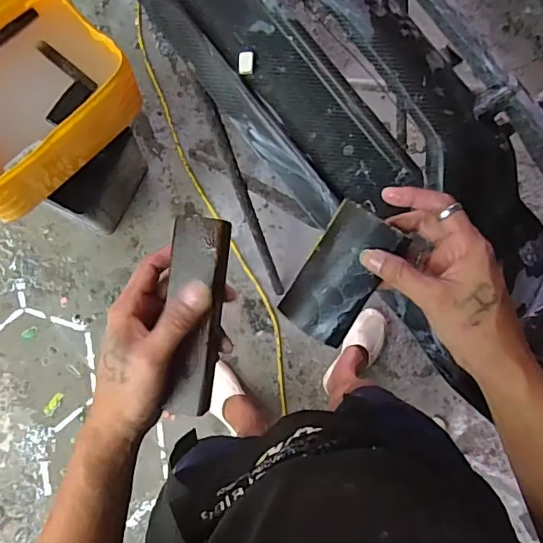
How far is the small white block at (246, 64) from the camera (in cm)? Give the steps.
Endpoints: (246, 50), (246, 75)
Actual span ≈ 3.0 cm
Span in the image = 75 - 50 = 25 px
Focal length ≈ 500 px
Depth = focal length · actual span / span in the image = 500 · 3.0 / 25 = 60.0 cm
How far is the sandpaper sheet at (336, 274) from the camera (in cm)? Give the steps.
Endpoints: (381, 218), (305, 333)
Actual span ≈ 11.5 cm
Span in the image = √((381 - 305)² + (333 - 218)²) = 138 px
Depth = focal length · actual span / span in the image = 500 · 11.5 / 138 = 41.7 cm
